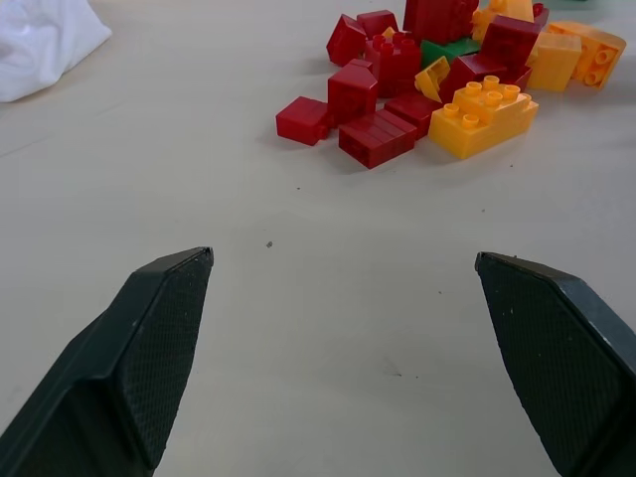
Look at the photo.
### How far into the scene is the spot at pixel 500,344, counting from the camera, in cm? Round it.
9 centimetres

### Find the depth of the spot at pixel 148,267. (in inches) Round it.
3 inches

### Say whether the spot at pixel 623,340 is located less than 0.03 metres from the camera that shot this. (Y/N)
N

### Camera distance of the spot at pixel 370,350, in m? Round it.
0.15 metres

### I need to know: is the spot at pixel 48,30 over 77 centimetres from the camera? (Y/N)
N

